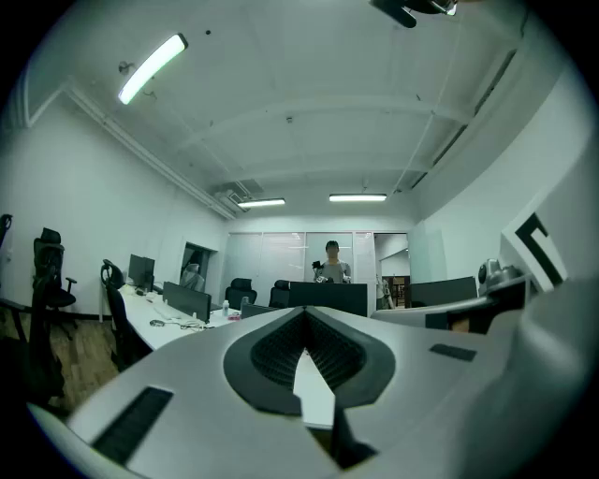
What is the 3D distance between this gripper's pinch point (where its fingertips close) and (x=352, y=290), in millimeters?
1029

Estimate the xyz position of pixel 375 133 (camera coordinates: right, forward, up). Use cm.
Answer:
(131.5, 199.3, 186.1)

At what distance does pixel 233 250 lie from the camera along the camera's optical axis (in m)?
3.743

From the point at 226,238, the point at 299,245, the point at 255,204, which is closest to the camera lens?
the point at 255,204

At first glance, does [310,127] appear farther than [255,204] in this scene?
No

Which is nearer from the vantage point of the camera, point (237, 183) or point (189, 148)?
point (189, 148)

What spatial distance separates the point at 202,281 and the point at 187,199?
195.1cm

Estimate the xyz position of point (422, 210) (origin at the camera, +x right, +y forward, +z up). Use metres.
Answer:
(3.045, 2.885, 0.710)

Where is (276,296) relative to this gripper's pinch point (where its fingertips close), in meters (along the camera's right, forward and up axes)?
(-0.472, 2.404, -1.033)

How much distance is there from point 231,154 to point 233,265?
274.9 centimetres

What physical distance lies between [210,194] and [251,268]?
230.3cm

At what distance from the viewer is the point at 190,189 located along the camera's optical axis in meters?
2.481

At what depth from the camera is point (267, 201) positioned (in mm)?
2967

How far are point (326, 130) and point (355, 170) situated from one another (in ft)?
4.182

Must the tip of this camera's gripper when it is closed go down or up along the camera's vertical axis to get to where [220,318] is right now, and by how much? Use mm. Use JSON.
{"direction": "down", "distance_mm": 747}

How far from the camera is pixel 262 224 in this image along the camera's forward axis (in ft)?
12.410

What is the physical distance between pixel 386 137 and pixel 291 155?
73.95 inches

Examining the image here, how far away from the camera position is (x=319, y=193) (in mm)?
3692

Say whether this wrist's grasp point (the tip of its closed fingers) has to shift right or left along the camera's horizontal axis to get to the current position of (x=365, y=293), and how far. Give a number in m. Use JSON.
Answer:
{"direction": "right", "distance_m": 0.474}

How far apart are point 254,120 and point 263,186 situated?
2004mm

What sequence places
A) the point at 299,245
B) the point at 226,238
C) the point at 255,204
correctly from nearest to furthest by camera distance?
1. the point at 255,204
2. the point at 299,245
3. the point at 226,238

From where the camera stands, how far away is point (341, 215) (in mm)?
3421

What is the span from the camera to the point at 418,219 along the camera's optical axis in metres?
2.998

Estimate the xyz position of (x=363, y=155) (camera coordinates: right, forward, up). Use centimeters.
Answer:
(129.1, 255.6, 171.6)

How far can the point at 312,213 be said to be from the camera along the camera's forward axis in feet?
11.750

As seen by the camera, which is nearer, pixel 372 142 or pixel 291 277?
pixel 372 142

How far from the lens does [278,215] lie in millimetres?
3757
